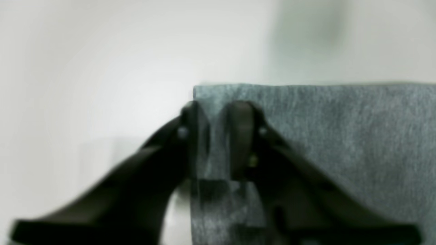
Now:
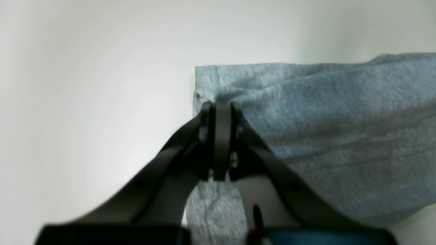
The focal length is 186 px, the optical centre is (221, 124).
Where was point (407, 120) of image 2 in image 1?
out of view
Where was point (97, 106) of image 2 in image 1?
out of view
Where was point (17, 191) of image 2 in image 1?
out of view
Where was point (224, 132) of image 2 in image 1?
moved
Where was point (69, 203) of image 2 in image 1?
out of view
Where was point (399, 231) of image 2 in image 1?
out of view
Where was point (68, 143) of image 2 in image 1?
out of view
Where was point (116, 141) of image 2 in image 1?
out of view
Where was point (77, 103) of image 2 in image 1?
out of view
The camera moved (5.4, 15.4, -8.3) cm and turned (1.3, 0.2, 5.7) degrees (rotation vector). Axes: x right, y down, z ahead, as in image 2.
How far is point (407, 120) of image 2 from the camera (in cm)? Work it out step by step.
Same point in image 1: out of view, so can't triangulate
Depth ≈ 17.4 cm
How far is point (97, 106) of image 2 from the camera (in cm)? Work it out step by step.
Same point in image 1: out of view, so can't triangulate
Depth ≈ 18.8 cm
